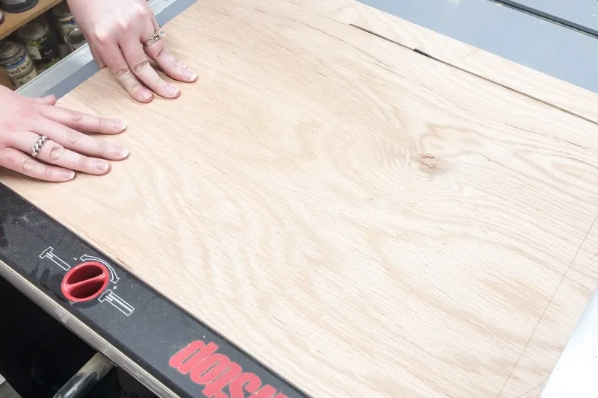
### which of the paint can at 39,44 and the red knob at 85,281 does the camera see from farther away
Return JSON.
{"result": "paint can"}

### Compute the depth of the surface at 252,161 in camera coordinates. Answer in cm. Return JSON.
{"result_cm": 66}

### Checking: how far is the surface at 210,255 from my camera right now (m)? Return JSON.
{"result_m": 0.60}

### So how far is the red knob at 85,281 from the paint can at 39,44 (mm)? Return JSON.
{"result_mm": 745}

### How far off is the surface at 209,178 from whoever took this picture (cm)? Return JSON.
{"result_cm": 65}

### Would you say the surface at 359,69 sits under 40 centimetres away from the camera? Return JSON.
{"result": false}

